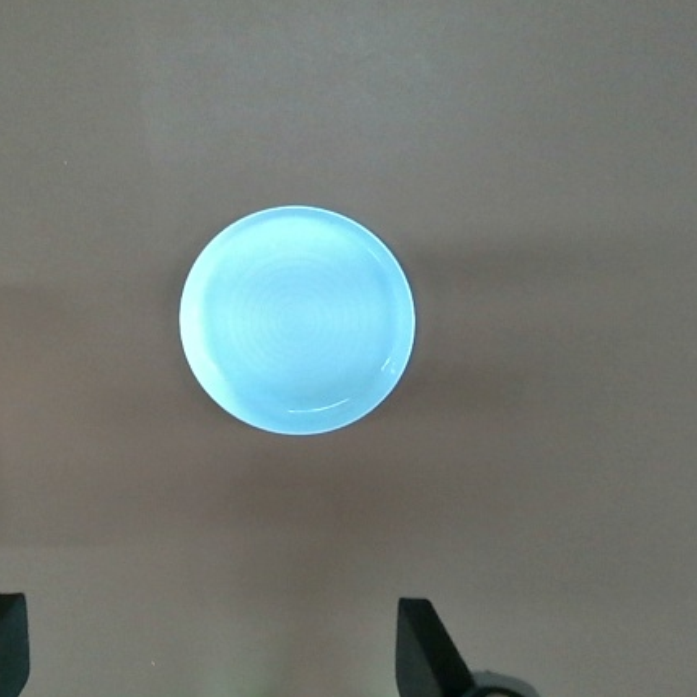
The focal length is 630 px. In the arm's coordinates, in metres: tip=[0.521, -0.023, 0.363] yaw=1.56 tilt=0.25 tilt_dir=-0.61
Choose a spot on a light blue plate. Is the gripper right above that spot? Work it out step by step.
Light blue plate: pixel (297, 308)
Where the gripper would land: (305, 316)
Gap right in the image ≈ -0.007 m
Gap up in the image ≈ 0.006 m
Image right, in the arm's axes = (cos(yaw), sin(yaw)) = (cos(1.56), sin(1.56)) = (0.011, 1.000)
Image up, in the arm's axes = (-sin(yaw), cos(yaw)) = (-1.000, 0.011)
Move = gap right × image right + gap up × image up = -0.007 × (0.011, 1.000) + 0.006 × (-1.000, 0.011) = (-0.006, -0.007) m
Target = tip + move = (0.521, -0.023) + (-0.006, -0.007) = (0.515, -0.030) m
Length of the move = √((-0.006)² + (-0.007)²) = 0.009 m
Lined up (within 0.02 m)? 0.009 < 0.02, so yes
